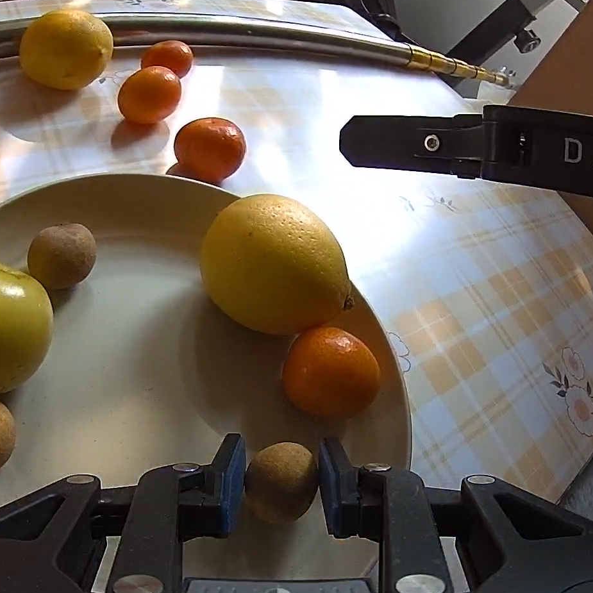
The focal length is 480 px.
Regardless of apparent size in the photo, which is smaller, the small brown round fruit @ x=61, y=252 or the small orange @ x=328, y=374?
the small brown round fruit
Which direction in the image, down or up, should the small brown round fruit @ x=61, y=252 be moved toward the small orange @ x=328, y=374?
down
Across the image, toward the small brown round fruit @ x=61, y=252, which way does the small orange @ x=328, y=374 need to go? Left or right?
left
